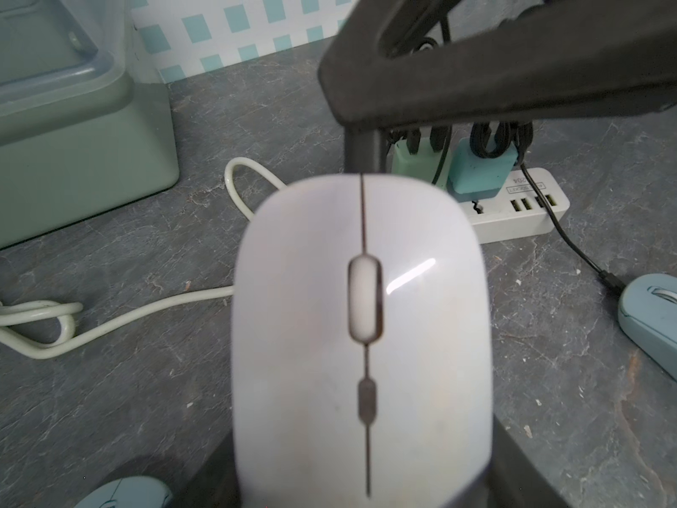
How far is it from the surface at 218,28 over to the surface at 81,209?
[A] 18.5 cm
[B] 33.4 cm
[B]
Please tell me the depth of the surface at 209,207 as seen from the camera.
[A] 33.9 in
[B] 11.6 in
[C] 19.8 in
[B]
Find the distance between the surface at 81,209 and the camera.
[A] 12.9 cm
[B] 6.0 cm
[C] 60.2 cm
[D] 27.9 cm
[D]
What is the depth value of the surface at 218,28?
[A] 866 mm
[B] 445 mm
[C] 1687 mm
[B]
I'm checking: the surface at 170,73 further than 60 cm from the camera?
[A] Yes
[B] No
[B]
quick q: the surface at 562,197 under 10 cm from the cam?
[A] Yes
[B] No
[B]
